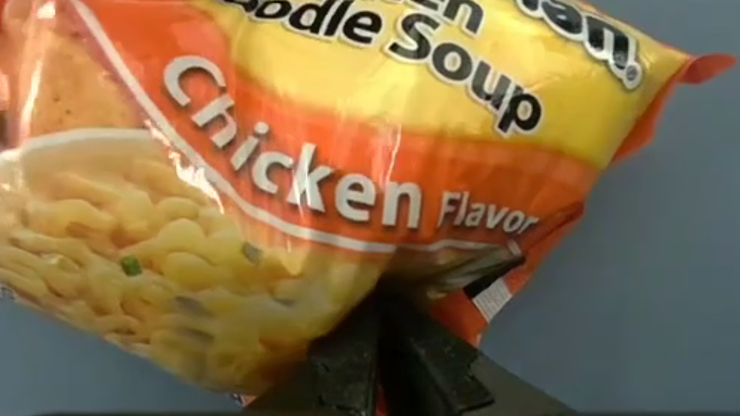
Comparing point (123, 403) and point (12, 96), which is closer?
point (12, 96)

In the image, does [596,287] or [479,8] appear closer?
[479,8]

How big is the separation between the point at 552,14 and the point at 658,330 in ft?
0.255

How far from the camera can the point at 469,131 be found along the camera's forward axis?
7.9 centimetres

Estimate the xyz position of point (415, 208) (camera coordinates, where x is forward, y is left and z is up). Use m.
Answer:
(0.079, -0.007, 0.000)

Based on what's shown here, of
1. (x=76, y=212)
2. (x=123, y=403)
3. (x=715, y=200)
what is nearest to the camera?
(x=76, y=212)

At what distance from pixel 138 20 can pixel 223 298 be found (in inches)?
1.83

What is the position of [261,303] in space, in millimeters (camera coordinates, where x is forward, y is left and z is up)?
(76, 18, -15)

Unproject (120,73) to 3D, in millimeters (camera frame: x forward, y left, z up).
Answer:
(73, 39, 21)

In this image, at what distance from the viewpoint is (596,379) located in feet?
0.368

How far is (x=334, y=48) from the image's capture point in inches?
3.12

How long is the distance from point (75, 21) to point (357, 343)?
2.69 inches

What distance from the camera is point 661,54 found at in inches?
3.58

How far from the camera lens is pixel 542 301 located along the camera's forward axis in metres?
0.118

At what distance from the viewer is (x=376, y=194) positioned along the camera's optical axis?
0.249 feet

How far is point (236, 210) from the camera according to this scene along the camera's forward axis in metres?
0.073

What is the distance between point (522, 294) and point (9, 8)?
11.9 centimetres

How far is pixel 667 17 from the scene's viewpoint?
5.74 inches

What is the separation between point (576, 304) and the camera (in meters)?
0.118

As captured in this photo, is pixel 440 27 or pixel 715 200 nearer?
pixel 440 27

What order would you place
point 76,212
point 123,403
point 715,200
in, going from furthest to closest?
1. point 715,200
2. point 123,403
3. point 76,212

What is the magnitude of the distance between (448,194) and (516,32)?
30 mm

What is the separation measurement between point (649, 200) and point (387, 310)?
79 millimetres
